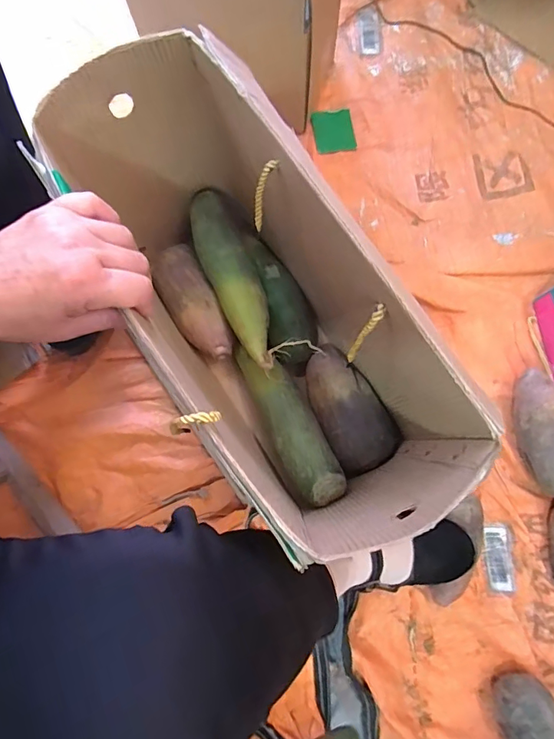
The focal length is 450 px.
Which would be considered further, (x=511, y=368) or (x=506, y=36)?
(x=506, y=36)

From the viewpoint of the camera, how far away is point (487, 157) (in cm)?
70.7

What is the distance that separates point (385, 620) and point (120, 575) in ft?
1.544

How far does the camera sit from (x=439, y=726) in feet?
1.817

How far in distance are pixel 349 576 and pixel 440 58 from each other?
0.814 metres

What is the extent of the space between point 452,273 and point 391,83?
349mm

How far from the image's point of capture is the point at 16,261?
259 millimetres

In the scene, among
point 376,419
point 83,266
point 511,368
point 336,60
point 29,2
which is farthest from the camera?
point 29,2

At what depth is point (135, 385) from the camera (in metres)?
0.638

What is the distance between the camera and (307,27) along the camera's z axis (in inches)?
21.34

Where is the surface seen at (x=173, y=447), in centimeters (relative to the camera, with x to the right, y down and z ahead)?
(-14.3, 10.8, 61.5)

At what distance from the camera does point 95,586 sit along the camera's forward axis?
205mm

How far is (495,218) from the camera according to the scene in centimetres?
68.5

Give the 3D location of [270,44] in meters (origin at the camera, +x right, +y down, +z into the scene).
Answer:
(-0.008, -0.408, 0.559)

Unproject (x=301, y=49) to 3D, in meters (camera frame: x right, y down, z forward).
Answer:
(0.031, -0.402, 0.559)

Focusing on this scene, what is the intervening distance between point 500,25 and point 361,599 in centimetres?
95.2

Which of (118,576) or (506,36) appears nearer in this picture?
(118,576)

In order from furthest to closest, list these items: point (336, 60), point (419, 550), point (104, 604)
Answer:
point (336, 60)
point (419, 550)
point (104, 604)

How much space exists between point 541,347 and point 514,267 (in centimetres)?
12.4

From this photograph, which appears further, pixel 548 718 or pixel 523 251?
pixel 523 251

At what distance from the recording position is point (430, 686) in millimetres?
566

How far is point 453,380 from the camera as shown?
0.276 meters

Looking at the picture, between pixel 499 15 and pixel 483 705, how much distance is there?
1.067 m
